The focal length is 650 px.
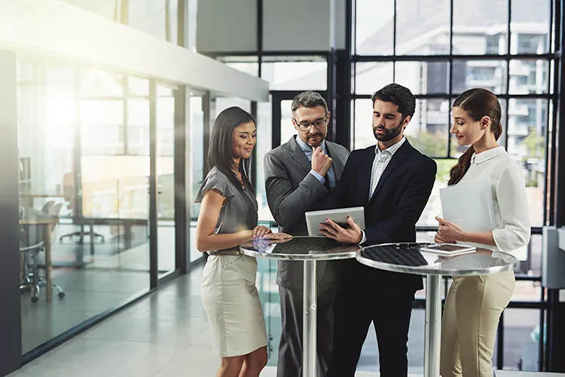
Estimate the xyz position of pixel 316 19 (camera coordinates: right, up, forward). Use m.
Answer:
(0.48, 2.41, 9.27)

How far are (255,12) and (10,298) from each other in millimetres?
6584

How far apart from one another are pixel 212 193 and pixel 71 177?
107 inches

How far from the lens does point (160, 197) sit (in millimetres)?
6750

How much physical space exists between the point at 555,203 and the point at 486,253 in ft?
25.5

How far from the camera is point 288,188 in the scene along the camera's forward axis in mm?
2930

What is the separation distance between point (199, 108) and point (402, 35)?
372 centimetres

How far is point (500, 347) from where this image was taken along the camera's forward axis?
936 centimetres

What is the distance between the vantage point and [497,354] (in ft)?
30.9

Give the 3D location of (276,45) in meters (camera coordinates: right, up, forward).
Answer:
(-0.09, 2.08, 9.43)

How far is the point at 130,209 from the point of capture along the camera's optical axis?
6.01 metres

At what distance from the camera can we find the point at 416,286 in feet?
8.77

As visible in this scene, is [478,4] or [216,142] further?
[478,4]

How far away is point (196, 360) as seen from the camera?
4445 mm

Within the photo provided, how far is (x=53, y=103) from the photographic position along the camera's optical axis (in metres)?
4.71

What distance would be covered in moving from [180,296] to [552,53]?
658 cm

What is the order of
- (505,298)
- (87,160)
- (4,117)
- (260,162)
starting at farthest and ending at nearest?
(260,162) > (87,160) > (4,117) > (505,298)

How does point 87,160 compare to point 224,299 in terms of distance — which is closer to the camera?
point 224,299

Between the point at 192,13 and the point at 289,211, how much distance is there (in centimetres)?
573

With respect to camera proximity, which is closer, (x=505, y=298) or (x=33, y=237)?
(x=505, y=298)

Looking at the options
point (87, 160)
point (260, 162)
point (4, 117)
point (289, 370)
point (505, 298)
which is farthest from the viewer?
point (260, 162)

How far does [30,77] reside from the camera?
4.35 m

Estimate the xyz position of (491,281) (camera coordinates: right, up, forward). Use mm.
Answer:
(825, -367, 2557)
